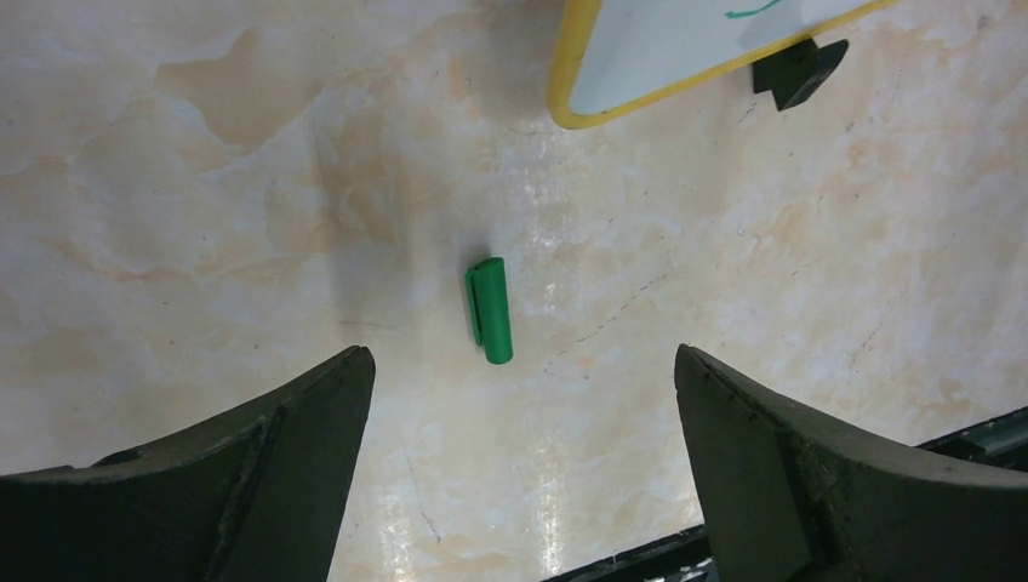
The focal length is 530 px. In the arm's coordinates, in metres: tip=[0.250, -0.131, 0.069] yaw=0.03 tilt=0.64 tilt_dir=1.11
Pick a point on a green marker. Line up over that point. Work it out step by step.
Green marker: pixel (486, 278)
Going straight down, the gripper lands at: (477, 303)
Offset right in the picture ≈ 0.003 m
Offset up in the picture ≈ 0.010 m
Picture right, in the arm's axes = (cos(yaw), sin(yaw)) = (cos(0.03), sin(0.03)) = (1.000, 0.030)
Picture up, in the arm's axes = (-sin(yaw), cos(yaw)) = (-0.030, 1.000)
Move = offset right × picture right + offset up × picture up = 0.003 × (1.000, 0.030) + 0.010 × (-0.030, 1.000) = (0.003, 0.010) m
Goal = tip + move = (0.250, -0.131) + (0.003, 0.010) = (0.253, -0.121) m
Distance to move = √(0.003² + 0.010²) = 0.010 m
Lined up to begin with (within 0.02 m)? 0.010 < 0.02, so yes
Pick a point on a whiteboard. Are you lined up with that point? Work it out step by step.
Whiteboard: pixel (640, 47)
Going straight down, the gripper lands at: (477, 303)
Offset right in the picture ≈ 0.036 m
Offset up in the picture ≈ 0.083 m
Picture right, in the arm's axes = (cos(yaw), sin(yaw)) = (cos(0.03), sin(0.03)) = (1.000, 0.030)
Picture up, in the arm's axes = (-sin(yaw), cos(yaw)) = (-0.030, 1.000)
Move = offset right × picture right + offset up × picture up = 0.036 × (1.000, 0.030) + 0.083 × (-0.030, 1.000) = (0.034, 0.084) m
Goal = tip + move = (0.250, -0.131) + (0.034, 0.084) = (0.284, -0.047) m
Distance to move = √(0.034² + 0.084²) = 0.091 m
Lined up (within 0.02 m)? 0.091 ≥ 0.02, so no
